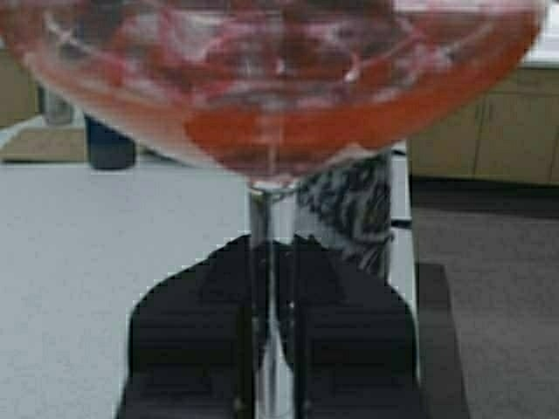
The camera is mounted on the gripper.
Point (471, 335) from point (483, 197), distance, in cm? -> Best guess: 146.5 cm.
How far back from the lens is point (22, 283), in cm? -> It's roughly 67.0 cm from the lens.
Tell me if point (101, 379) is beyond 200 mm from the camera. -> yes
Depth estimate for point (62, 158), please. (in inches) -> 43.0 in.
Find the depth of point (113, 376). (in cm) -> Approximately 51.5 cm.
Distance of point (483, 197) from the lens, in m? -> Its depth is about 3.337 m.
